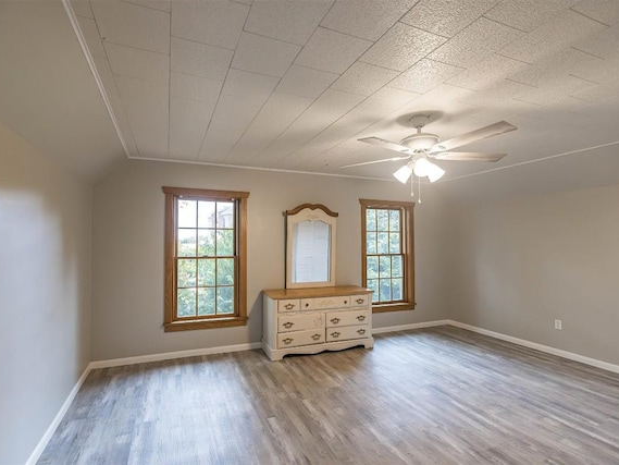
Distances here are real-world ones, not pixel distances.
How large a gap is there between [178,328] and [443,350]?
3440mm

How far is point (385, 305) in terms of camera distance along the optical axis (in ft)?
17.5

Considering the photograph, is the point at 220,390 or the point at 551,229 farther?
the point at 551,229

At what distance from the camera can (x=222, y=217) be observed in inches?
175

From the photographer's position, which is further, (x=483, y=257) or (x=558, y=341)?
(x=483, y=257)

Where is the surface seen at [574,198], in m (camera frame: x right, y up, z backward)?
(3.30, 0.42, -4.22)

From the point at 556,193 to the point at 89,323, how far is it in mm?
5864

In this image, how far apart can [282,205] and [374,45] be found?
3.13m

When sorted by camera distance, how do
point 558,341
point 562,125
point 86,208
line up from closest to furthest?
1. point 562,125
2. point 86,208
3. point 558,341

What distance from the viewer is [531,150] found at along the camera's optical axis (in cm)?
350

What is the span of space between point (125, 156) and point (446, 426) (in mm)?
4099

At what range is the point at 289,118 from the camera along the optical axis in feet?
8.69

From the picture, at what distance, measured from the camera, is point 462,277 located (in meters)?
5.68

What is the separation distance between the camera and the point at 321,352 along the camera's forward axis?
4320 mm

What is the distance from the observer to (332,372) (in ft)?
12.1

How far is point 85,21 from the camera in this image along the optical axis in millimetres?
1433

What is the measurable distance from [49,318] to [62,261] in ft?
1.67

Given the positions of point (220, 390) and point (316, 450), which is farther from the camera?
point (220, 390)

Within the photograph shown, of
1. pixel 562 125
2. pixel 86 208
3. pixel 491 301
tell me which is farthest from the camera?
pixel 491 301

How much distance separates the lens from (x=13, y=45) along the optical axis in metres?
1.37

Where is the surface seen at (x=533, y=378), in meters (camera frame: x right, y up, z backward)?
(2.37, -1.55, -3.59)

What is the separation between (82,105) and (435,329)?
5.46m

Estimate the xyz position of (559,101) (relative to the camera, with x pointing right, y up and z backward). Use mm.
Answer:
(1724, 901, -2338)
